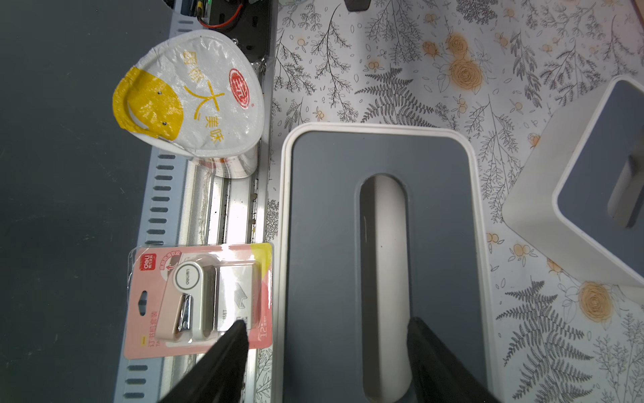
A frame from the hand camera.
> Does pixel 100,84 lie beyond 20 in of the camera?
no
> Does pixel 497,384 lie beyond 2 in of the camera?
yes
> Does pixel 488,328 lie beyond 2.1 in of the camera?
yes
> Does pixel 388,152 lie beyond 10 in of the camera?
no
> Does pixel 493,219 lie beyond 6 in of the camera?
yes
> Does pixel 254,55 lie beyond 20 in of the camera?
no
